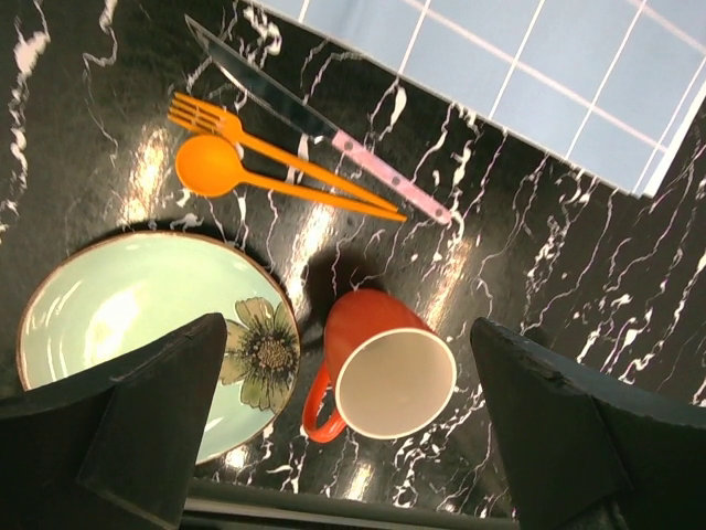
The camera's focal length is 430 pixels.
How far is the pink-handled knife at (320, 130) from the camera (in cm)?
31.1
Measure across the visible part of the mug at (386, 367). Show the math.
Actual size ≈ 9.3 cm
Endpoints: (369, 436), (403, 304)
Size in the image = √((403 - 369)² + (436 - 304)²) = 136 px
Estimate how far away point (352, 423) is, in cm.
28.1
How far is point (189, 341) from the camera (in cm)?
11.6
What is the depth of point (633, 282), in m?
0.429
